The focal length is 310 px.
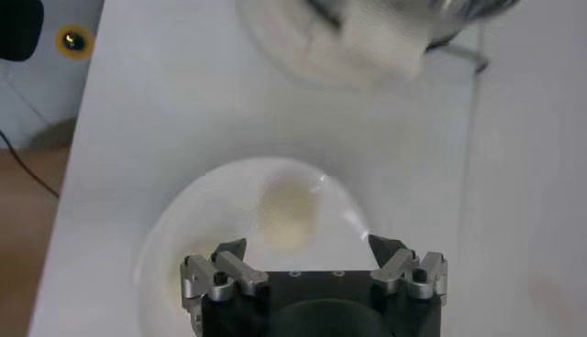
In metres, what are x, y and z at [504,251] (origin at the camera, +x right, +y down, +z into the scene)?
(0.360, 0.137, 0.522)

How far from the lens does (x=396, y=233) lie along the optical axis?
0.469m

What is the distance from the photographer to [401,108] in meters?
0.478

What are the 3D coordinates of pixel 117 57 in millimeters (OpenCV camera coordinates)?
(-205, -132, 346)

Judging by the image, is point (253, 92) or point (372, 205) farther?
point (372, 205)

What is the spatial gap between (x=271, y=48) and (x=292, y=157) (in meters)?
0.141

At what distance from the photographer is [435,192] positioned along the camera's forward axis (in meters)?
0.496

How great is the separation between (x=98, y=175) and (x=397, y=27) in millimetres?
337

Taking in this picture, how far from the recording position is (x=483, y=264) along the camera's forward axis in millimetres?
500

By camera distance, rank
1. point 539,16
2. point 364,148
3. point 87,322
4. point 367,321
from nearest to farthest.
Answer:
point 367,321 → point 87,322 → point 364,148 → point 539,16

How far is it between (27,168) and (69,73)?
1.001 ft

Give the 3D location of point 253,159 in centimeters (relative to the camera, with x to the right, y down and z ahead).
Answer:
(-5.3, -1.5, 37.1)

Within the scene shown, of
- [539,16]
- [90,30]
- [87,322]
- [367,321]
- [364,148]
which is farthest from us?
[90,30]

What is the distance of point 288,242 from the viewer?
0.405m

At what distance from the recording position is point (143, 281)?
344 mm

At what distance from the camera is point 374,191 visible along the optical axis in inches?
17.98

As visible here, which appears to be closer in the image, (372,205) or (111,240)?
(111,240)

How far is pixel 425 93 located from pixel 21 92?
3.036 ft

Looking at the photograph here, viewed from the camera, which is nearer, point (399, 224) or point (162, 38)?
point (162, 38)

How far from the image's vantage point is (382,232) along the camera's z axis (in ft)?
1.507

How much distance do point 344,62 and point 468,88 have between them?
301mm

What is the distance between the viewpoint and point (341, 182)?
437mm

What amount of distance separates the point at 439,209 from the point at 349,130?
206mm
